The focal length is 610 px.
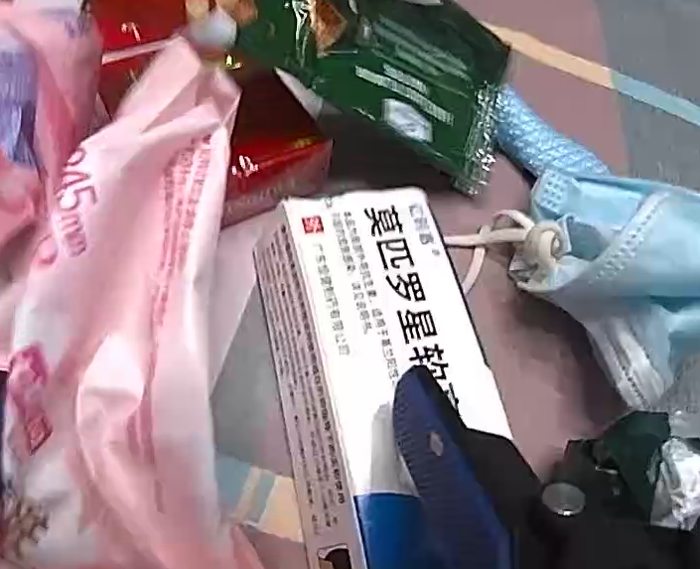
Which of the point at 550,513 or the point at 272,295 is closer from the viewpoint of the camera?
the point at 550,513

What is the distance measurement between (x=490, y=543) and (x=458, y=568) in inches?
0.52

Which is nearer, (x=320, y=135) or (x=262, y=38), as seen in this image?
(x=262, y=38)

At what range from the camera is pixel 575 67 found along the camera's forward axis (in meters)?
0.252

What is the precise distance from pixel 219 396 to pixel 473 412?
0.063 meters

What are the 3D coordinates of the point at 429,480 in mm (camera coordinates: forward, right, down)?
(105, 15, 34)

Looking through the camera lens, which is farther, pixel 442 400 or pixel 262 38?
pixel 262 38

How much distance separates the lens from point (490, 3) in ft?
0.874

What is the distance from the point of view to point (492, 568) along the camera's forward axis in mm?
75

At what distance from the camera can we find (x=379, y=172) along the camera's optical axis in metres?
0.197

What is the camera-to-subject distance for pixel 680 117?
251mm

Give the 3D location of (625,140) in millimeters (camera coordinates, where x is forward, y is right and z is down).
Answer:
(232, 117, -55)

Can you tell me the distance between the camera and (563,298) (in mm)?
156

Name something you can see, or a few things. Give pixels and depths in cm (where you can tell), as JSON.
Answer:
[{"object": "red carton", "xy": [271, 159], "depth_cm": 16.7}, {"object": "white medicine box", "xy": [360, 330], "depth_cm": 14.4}, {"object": "blue face mask", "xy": [678, 268], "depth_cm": 13.3}, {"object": "pink plastic bag", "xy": [122, 330]}]

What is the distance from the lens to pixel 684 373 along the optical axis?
0.593 feet

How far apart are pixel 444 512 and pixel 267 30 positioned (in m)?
0.119

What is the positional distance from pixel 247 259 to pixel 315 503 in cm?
7.3

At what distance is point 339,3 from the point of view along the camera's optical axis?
15.5cm
